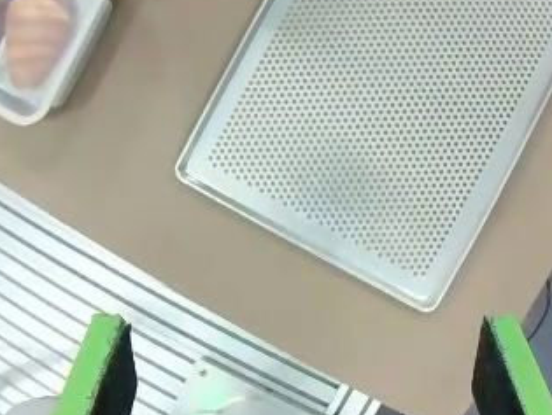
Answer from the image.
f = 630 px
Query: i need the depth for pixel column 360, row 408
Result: 80.8 cm.
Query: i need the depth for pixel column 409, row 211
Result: 64.1 cm.
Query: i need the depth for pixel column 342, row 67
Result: 63.5 cm.
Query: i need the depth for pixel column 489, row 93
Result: 62.2 cm.
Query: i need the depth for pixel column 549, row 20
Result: 60.7 cm.
